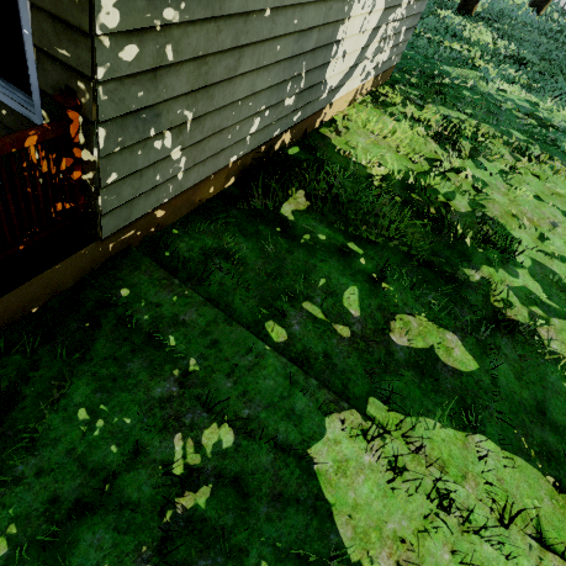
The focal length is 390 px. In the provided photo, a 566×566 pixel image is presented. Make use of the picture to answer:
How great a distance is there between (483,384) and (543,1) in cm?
2703

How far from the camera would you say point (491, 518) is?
2916mm

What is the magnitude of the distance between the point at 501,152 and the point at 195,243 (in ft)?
21.1

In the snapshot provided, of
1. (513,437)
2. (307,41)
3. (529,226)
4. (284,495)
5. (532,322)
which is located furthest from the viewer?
(529,226)

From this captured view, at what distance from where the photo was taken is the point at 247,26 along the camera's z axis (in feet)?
9.74

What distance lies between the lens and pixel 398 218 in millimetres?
4746

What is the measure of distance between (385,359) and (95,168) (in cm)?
275

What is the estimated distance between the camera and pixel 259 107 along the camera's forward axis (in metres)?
3.97

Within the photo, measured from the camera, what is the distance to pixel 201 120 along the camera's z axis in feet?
10.5

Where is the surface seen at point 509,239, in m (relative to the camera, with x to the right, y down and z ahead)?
(2.84, -0.58, 5.33)

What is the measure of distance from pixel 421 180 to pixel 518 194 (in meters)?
1.70

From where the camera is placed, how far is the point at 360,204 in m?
4.97

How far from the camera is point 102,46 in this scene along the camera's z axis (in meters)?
1.94

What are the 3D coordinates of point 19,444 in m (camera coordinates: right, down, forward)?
(-1.51, 0.92, 2.18)

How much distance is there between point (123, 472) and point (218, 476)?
1.87 feet

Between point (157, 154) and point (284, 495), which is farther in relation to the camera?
point (157, 154)

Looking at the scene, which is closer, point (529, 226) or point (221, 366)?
point (221, 366)

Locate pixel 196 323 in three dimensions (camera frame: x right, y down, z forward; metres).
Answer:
(-0.70, 0.32, 3.14)

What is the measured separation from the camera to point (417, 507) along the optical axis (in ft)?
9.19

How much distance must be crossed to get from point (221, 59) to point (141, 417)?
269cm

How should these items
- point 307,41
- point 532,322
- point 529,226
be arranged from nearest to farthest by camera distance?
point 307,41 → point 532,322 → point 529,226

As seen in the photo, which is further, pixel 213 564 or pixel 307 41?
pixel 307 41

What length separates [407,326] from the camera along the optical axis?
3892mm
